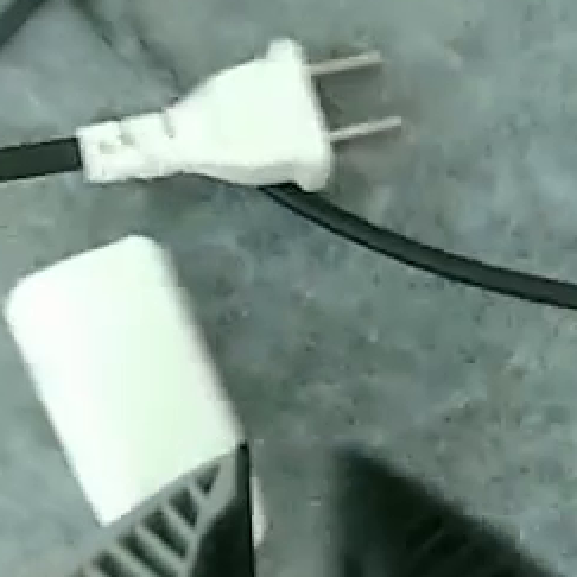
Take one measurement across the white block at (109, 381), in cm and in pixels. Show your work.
Actual span: about 2.7 cm
Edges: (45, 409), (202, 342)
Span in the image = sqrt((202 - 45)^2 + (409 - 342)^2) = 171 px
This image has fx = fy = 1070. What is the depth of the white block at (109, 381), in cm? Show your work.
Distance from the camera = focal length * actual span / span in the image = 1070 * 2.7 / 171 = 16.9 cm
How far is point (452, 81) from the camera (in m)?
0.20
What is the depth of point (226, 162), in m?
0.18
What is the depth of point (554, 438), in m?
0.19
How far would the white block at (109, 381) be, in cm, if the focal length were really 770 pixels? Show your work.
Distance from the camera = focal length * actual span / span in the image = 770 * 2.7 / 171 = 12.2 cm
